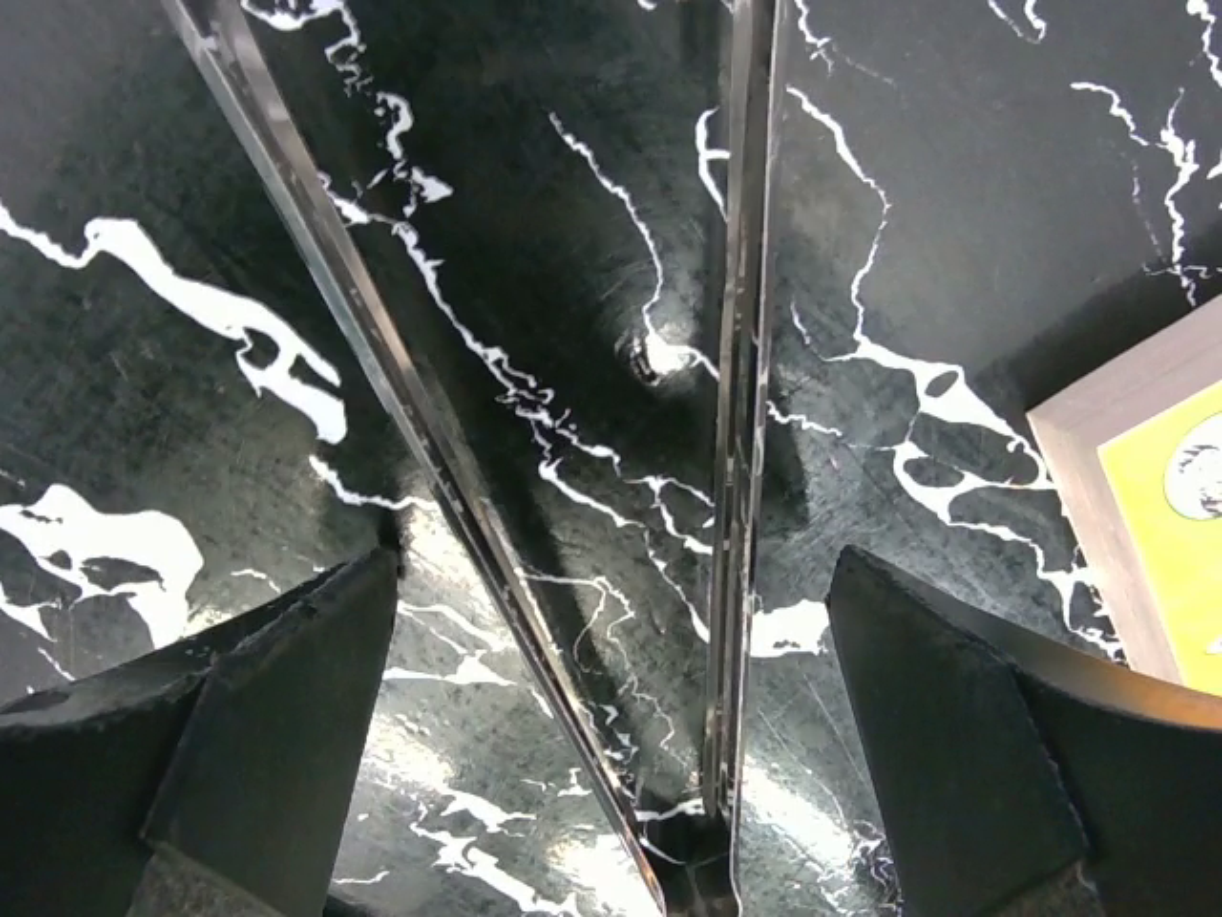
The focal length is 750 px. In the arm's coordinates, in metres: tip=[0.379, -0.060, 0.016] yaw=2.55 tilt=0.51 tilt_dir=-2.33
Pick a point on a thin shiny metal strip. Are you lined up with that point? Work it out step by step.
Thin shiny metal strip: at (214, 29)
Going straight down, the gripper lands at: (606, 546)
Offset right in the image: about -0.059 m
Offset up in the image: about 0.094 m
Image right, in the arm's axes = (cos(yaw), sin(yaw)) = (cos(2.55), sin(2.55)) = (-0.830, 0.558)
Image up, in the arm's axes = (-sin(yaw), cos(yaw)) = (-0.558, -0.830)
Move = offset right * image right + offset up * image up = -0.059 * (-0.830, 0.558) + 0.094 * (-0.558, -0.830) = (-0.003, -0.111) m
Goal = tip + move = (0.379, -0.060) + (-0.003, -0.111) = (0.376, -0.171) m
Distance to move = sqrt((-0.003)^2 + (-0.111)^2) = 0.111 m
Lined up (within 0.02 m)? 0.111 >= 0.02, so no
